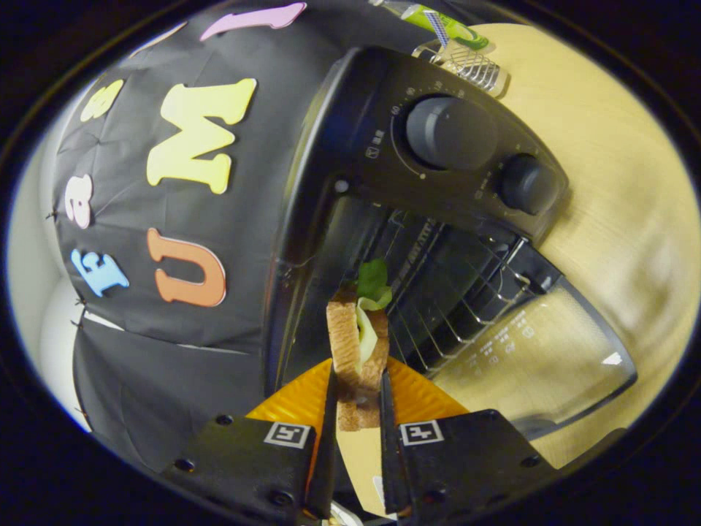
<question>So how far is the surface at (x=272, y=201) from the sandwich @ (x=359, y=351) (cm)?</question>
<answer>51.9 cm</answer>
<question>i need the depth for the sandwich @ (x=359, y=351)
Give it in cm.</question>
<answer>12.0 cm</answer>
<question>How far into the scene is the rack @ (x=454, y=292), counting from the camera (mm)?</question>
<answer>201 mm</answer>
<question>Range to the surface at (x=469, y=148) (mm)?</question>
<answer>72 mm</answer>
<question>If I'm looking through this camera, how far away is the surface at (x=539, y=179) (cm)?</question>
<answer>8.3 cm</answer>
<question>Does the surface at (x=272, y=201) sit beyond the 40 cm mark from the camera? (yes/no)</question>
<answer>Yes</answer>
